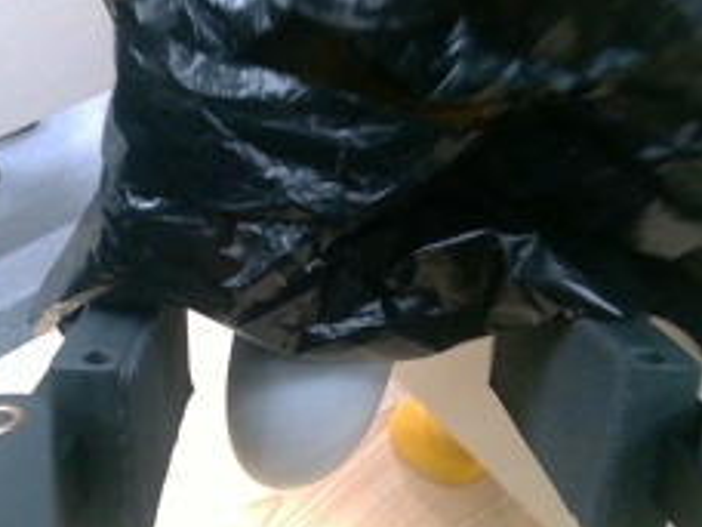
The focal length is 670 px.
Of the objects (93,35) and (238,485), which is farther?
(93,35)

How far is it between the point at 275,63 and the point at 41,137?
2113 mm

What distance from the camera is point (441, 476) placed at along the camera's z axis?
0.29 m

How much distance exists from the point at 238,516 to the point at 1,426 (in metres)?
0.24

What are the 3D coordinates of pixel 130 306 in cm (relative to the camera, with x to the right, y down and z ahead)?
(-2.9, 0.6, 8.5)

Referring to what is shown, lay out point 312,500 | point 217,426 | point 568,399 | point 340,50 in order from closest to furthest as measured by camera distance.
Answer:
1. point 340,50
2. point 568,399
3. point 312,500
4. point 217,426

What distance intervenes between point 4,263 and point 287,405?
5.153 ft

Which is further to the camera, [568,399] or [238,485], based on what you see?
[238,485]

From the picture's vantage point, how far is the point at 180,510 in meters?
0.29

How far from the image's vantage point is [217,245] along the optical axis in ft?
0.25

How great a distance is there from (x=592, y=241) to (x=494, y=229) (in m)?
0.01

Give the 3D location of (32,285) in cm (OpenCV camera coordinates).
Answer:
(-69.9, 4.7, 139.3)

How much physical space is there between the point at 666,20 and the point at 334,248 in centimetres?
4.6

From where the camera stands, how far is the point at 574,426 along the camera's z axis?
0.09 m

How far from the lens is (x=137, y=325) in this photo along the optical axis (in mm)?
81

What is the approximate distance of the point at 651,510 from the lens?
0.268 ft

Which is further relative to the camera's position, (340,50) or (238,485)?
(238,485)

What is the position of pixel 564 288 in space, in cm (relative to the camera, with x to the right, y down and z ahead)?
(2.5, 0.3, 8.4)

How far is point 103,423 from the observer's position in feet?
0.24

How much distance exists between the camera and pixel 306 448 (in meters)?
0.12

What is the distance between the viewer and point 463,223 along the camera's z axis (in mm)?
83

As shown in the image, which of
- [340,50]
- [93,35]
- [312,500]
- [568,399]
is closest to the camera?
[340,50]
